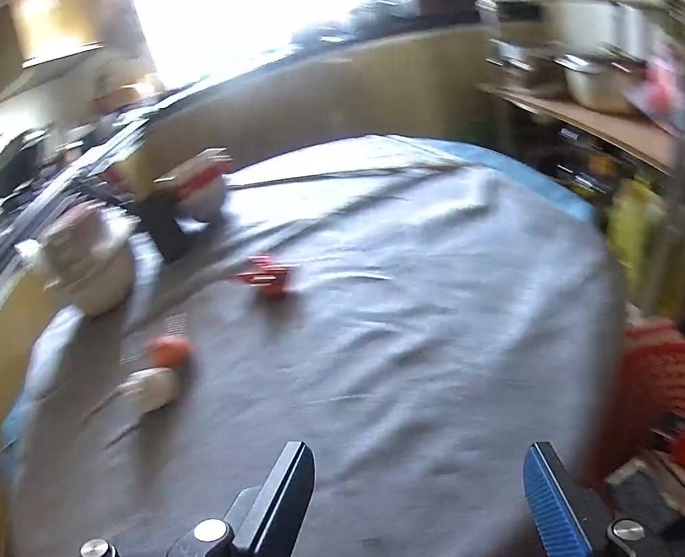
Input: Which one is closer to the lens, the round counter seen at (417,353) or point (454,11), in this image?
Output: Closer: the round counter seen at (417,353)
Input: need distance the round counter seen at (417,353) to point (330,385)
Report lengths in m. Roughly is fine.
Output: About 0.08 m apart.
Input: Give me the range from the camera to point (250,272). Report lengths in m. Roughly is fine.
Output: It's about 0.49 m away.
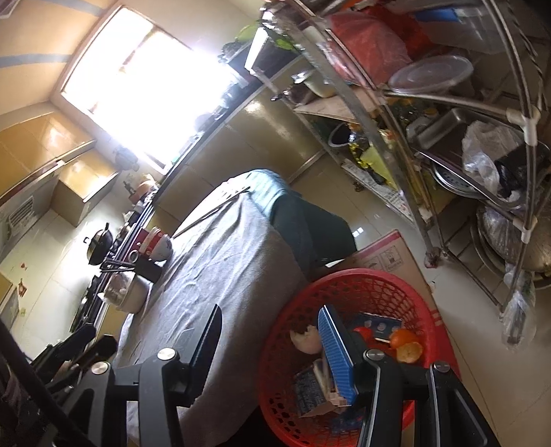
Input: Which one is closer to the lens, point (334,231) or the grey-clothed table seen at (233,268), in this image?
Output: Closer: the grey-clothed table seen at (233,268)
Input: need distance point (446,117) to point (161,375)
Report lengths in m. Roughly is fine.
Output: About 0.66 m apart.
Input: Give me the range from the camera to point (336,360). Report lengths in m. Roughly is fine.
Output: It's about 0.08 m away.
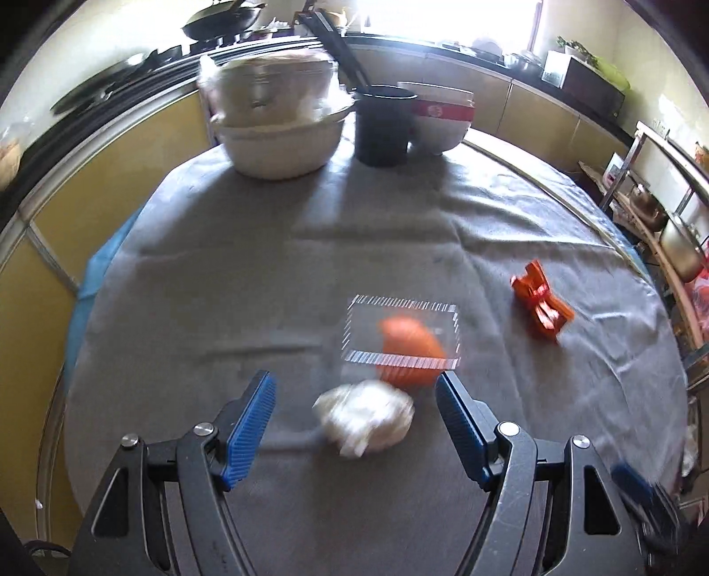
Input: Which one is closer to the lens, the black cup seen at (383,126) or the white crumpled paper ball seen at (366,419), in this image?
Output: Closer: the white crumpled paper ball
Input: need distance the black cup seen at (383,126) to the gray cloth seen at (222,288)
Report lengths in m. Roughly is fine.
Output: About 0.27 m apart.
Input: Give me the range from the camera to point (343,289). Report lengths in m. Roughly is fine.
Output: It's about 0.22 m away.
